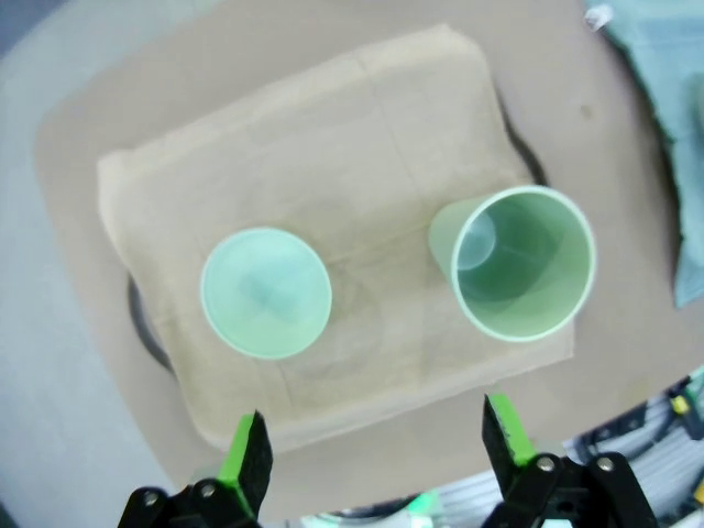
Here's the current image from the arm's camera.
**Question:** In the real world, how wide is the bowl @ x=264, y=292?
**Answer:** 12.0cm

**Question:** What's the distance from my viewpoint to the bowl @ x=264, y=292?
**Answer:** 37.0cm

